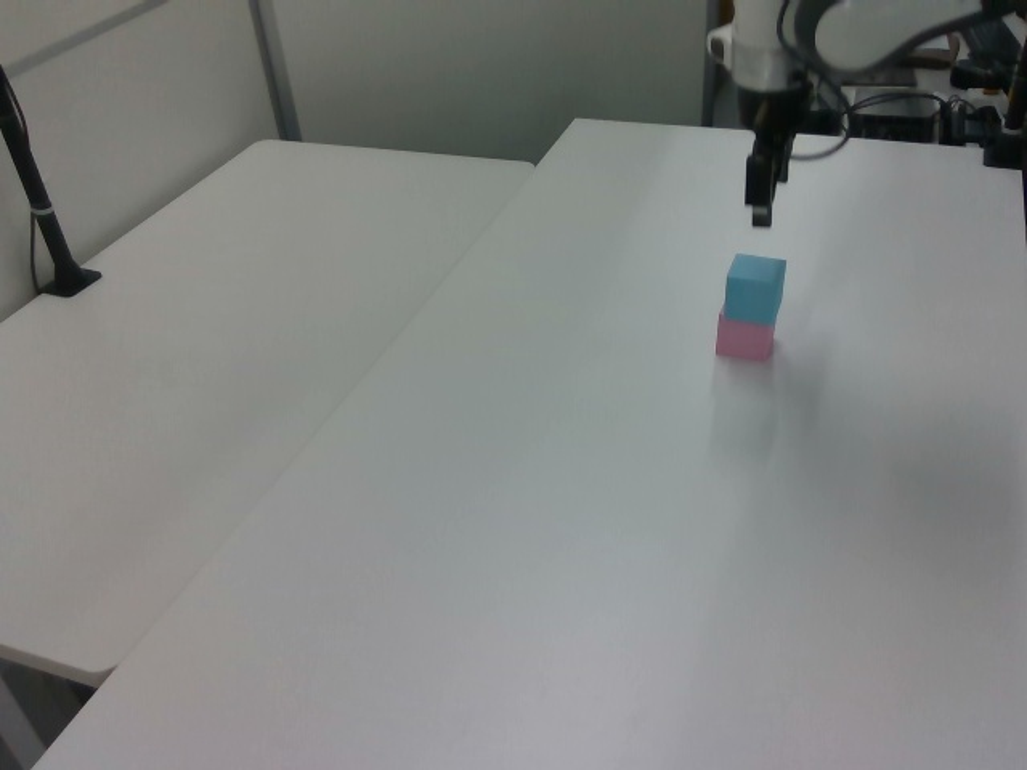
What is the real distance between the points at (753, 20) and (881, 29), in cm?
15.8
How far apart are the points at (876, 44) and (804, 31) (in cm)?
6.5
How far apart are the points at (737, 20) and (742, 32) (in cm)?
1.5
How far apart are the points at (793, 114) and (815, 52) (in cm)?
16.0
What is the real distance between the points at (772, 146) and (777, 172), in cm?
3.3
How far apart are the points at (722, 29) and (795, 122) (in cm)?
12.8
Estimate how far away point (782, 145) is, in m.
1.08
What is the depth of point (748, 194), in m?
1.08
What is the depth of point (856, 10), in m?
0.84
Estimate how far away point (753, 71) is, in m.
1.00
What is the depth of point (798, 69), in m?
1.00
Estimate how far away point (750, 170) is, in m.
1.06
